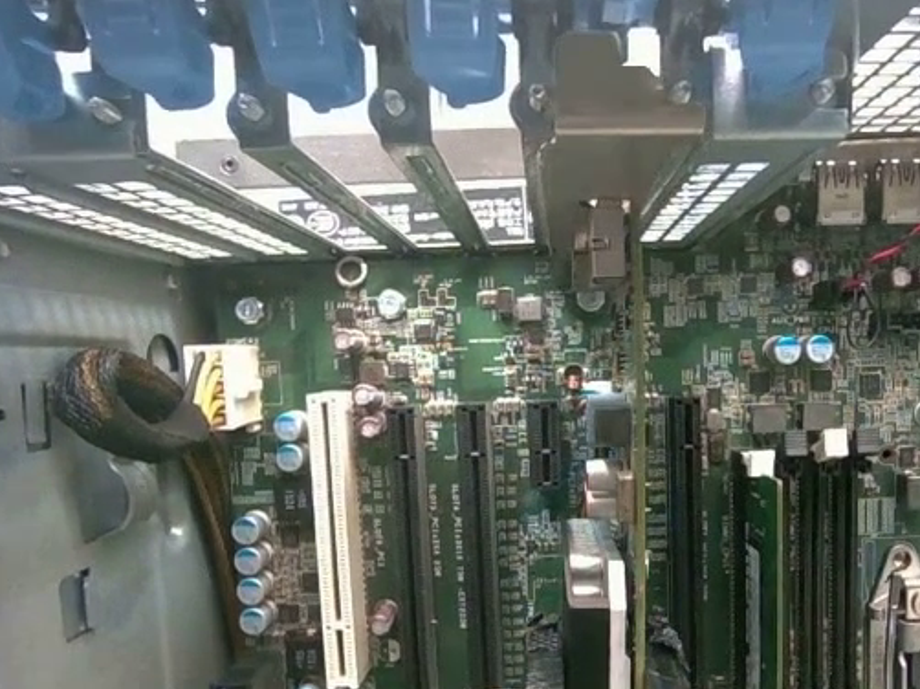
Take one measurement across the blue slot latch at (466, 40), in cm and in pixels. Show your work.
True span ≈ 1.2 cm
Edges: (408, 44), (500, 39)
Span in the image = √((500 − 408)² + (44 − 39)²) = 92 px
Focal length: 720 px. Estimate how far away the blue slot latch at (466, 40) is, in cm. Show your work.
Depth = focal length × true span / span in the image = 720 × 1.2 / 92 = 9.4 cm
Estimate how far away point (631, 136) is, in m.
0.104
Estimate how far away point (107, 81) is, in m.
0.099
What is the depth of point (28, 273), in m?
0.146
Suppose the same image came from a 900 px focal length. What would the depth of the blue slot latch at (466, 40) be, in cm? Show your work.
Depth = focal length × true span / span in the image = 900 × 1.2 / 92 = 11.7 cm
